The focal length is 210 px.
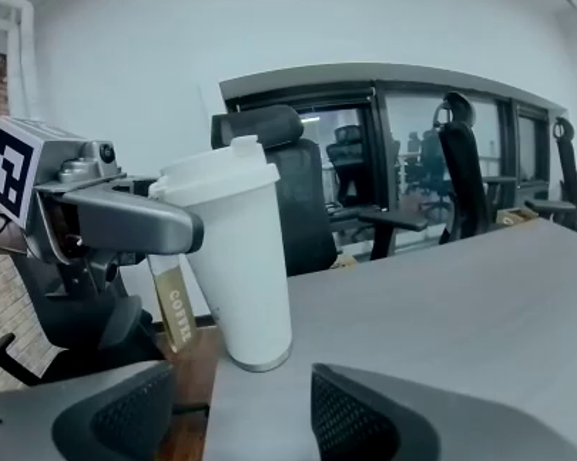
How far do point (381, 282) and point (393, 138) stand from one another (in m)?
1.44

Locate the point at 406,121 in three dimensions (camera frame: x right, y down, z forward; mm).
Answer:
(844, -760, 1408)

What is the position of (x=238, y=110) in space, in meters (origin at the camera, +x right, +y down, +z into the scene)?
(-0.259, -0.696, 1.138)

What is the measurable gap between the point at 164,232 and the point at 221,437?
164 mm

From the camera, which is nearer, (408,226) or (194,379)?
(408,226)

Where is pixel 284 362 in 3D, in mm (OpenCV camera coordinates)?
(0, 130, 191)

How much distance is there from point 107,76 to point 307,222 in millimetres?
1246

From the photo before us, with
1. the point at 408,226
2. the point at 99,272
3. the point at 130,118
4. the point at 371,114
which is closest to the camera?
the point at 99,272

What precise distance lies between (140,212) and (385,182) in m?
1.57

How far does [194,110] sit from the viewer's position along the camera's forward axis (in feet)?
2.91

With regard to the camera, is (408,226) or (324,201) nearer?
(408,226)

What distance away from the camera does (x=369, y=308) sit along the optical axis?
0.837 feet

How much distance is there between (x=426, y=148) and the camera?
149.9cm

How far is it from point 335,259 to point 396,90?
1.26 m

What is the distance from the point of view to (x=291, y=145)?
32.90 inches

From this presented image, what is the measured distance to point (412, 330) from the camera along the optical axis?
20.9 centimetres

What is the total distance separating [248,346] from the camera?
169mm

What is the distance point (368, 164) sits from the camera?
1.48 metres

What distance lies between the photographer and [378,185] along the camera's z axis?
58.78 inches

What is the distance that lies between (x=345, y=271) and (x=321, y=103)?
1231mm

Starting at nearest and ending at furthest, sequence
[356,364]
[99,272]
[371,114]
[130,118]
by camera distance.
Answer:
[99,272]
[356,364]
[130,118]
[371,114]

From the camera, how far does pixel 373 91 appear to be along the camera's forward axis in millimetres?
1250

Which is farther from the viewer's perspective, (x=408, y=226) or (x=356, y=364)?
(x=408, y=226)
